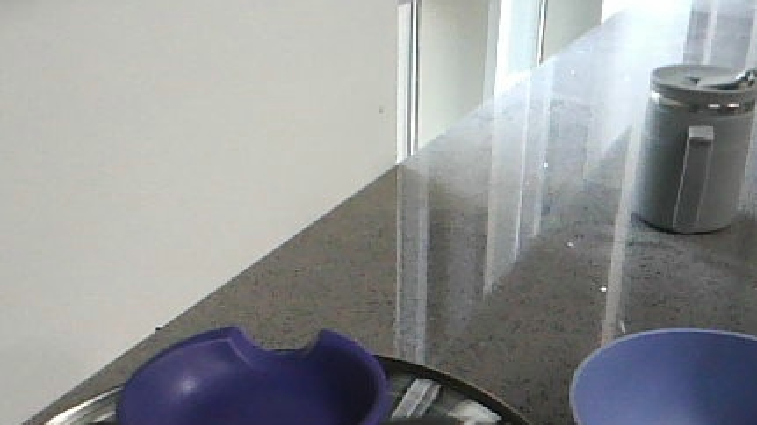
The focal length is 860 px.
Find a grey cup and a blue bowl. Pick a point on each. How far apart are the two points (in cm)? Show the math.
Grey cup: at (701, 106), depth ≈ 67.4 cm
Blue bowl: at (656, 390), depth ≈ 46.2 cm
Difference in the image plane ≈ 20.8 cm
Depth difference = 67.4 - 46.2 = 21.2 cm
Distance = √(difference in the image plane² + depth difference²) = √(20.8² + 21.2²) = 29.7 cm
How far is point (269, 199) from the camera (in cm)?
65.6
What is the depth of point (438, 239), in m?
0.70
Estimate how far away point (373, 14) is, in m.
0.73
